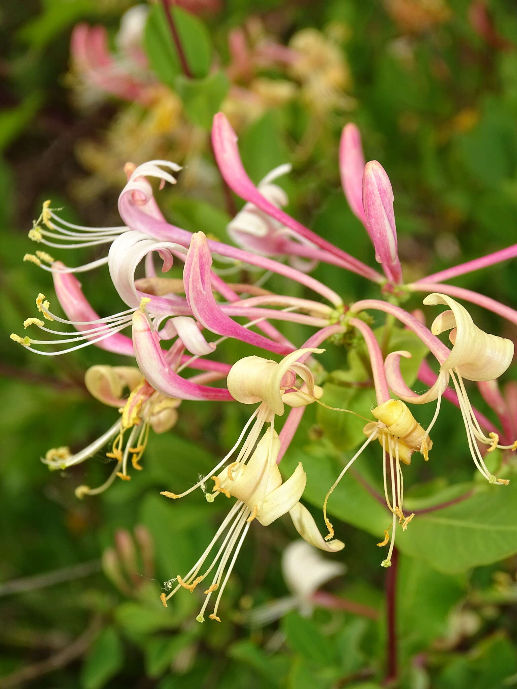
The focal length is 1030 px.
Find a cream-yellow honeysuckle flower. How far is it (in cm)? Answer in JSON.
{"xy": [248, 508], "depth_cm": 18.2}
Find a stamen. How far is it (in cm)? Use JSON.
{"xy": [338, 480], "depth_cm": 18.2}
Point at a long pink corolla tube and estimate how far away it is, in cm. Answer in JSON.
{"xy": [216, 248], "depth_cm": 20.4}
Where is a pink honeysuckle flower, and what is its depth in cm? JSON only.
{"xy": [259, 200], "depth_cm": 21.2}
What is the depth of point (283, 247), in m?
0.228
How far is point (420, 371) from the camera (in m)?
0.204
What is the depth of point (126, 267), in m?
0.185
